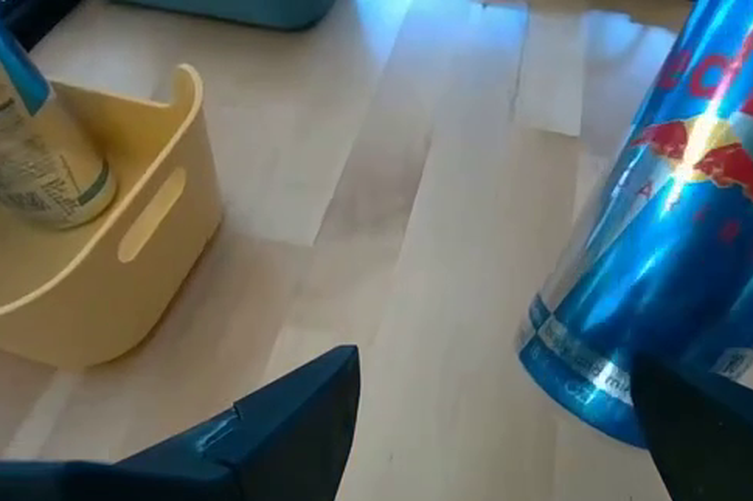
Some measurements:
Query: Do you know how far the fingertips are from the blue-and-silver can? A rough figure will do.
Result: Distance is 0.05 m.
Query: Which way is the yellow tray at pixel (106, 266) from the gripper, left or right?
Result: Left for the yellow tray.
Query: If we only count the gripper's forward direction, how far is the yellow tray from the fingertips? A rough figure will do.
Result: Roughly 0.09 m ahead of the tips.
